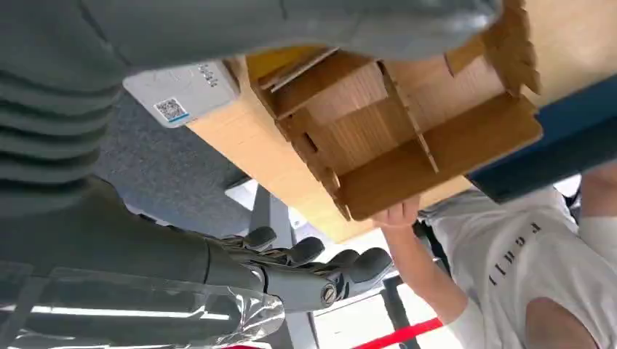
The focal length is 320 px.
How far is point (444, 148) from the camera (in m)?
0.311
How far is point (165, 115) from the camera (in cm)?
29.7
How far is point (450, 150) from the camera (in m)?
0.307
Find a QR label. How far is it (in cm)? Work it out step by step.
Pixel: (168, 107)
Opposite edges: (163, 101), (178, 118)
Span in pixels = √((178 − 163)² + (118 − 101)²) = 23 px
Physical span ≈ 2.1 cm
Depth = focal length × physical span / span in pixels = 320 × 2.1 / 23 = 29.2 cm
